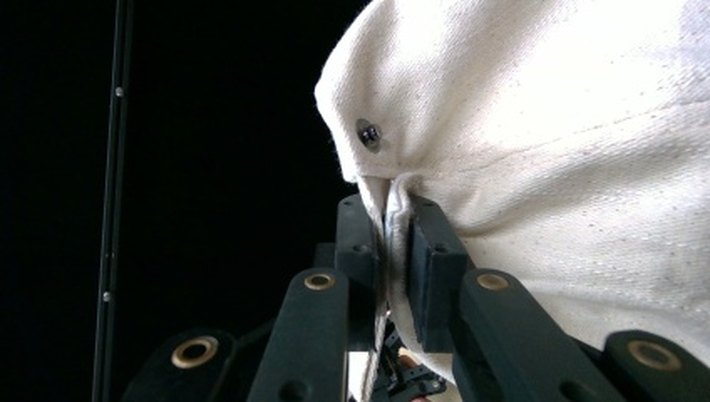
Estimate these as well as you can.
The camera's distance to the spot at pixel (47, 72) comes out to 87 centimeters.
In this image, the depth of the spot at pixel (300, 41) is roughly 122 centimeters.
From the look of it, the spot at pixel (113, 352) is 94 centimeters from the camera.
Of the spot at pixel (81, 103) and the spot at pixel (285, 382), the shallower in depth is the spot at pixel (285, 382).
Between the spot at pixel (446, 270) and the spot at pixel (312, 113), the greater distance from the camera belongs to the spot at pixel (312, 113).
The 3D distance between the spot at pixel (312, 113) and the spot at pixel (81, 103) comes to 64 centimeters.
